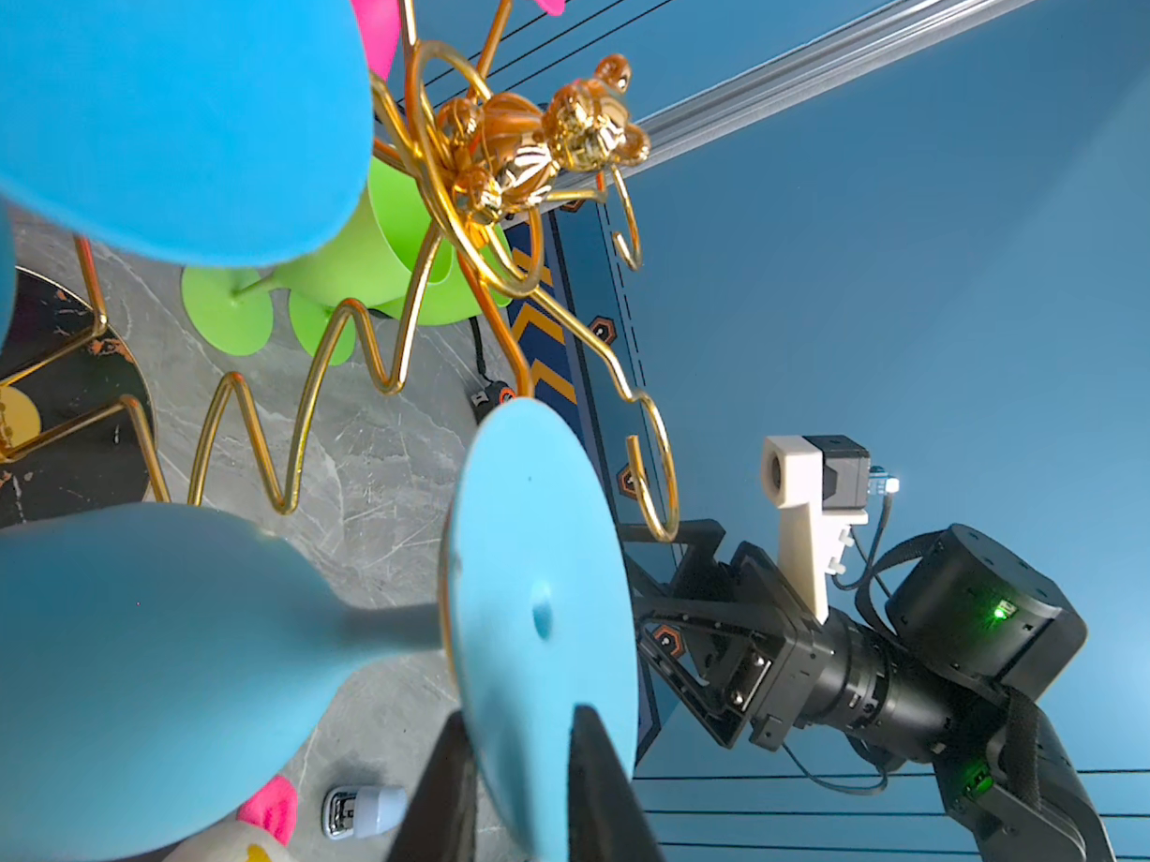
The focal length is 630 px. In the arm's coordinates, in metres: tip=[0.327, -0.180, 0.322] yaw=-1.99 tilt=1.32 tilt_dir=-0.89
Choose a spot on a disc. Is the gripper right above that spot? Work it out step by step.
Disc: pixel (82, 6)
Going straight down, the gripper lands at: (520, 747)
Gap right in the image ~ -0.085 m
Gap up in the image ~ 0.055 m
Image right, in the arm's axes = (cos(yaw), sin(yaw)) = (cos(-1.99), sin(-1.99)) = (-0.407, -0.913)
Image up, in the arm's axes = (-sin(yaw), cos(yaw)) = (0.913, -0.407)
Move = gap right * image right + gap up * image up = -0.085 * (-0.407, -0.913) + 0.055 * (0.913, -0.407) = (0.085, 0.055) m
Target = tip + move = (0.327, -0.180) + (0.085, 0.055) = (0.412, -0.125) m
Length of the move = sqrt(0.085**2 + 0.055**2) = 0.101 m
Lined up (within 0.02 m)? 0.101 >= 0.02, so no
